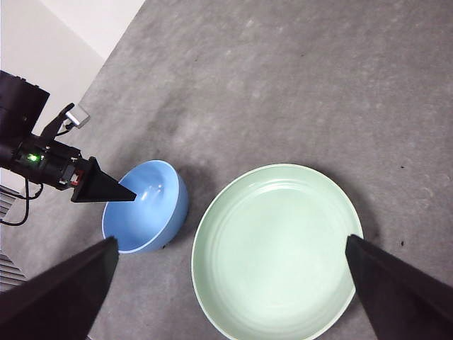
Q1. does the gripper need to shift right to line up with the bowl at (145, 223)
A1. no

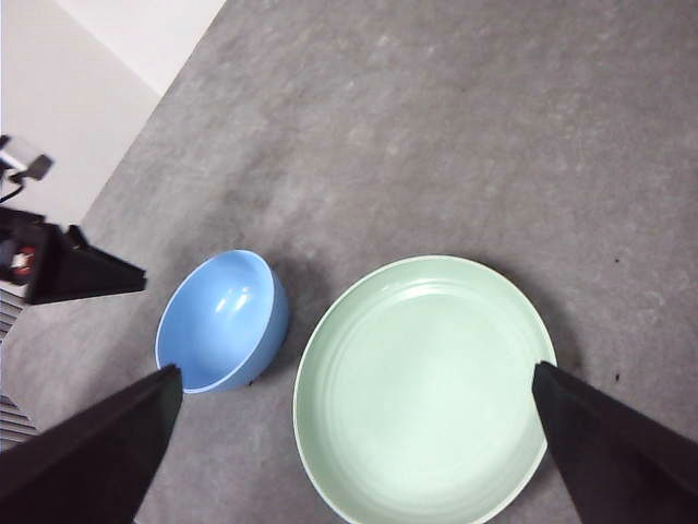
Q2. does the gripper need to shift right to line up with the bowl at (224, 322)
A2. no

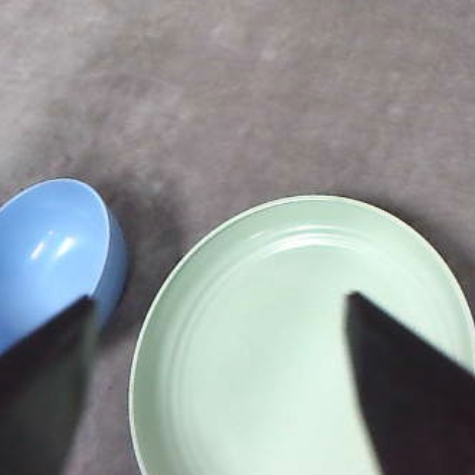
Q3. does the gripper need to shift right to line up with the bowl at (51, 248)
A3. no

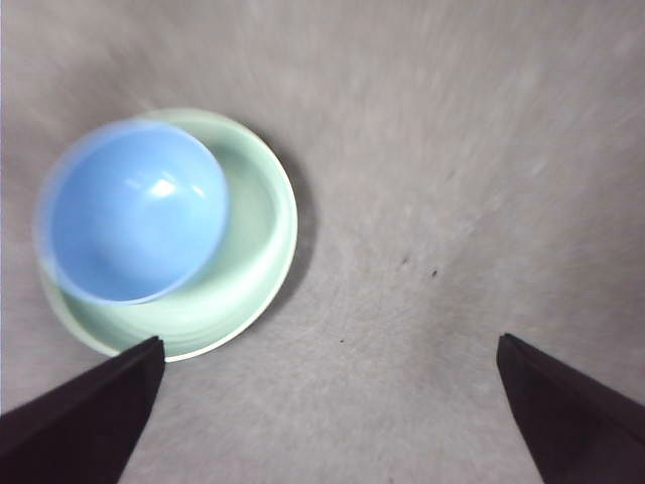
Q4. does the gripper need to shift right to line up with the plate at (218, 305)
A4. no

